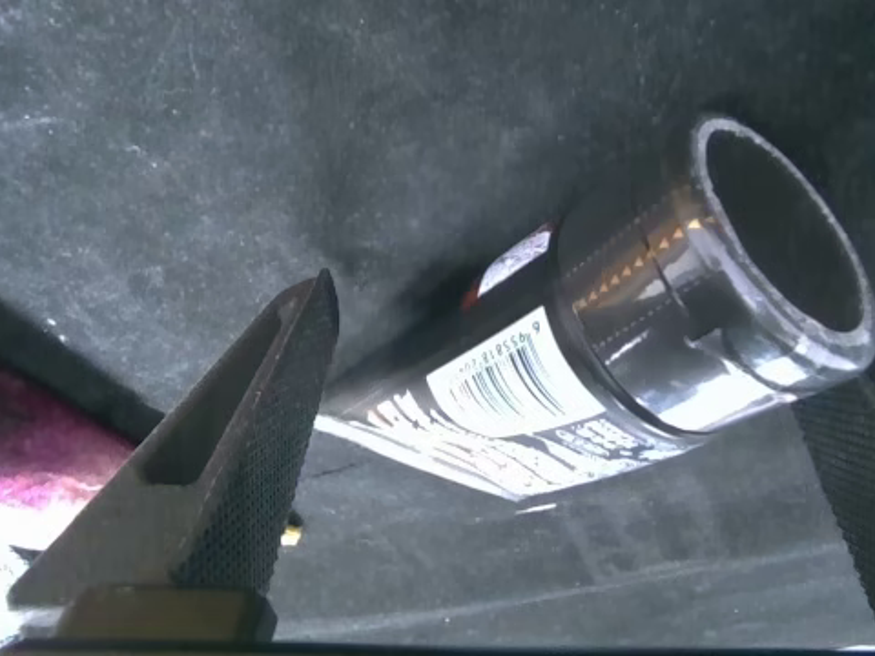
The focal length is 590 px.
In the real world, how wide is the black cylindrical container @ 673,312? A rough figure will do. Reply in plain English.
The black cylindrical container @ 673,312: about 0.05 metres.
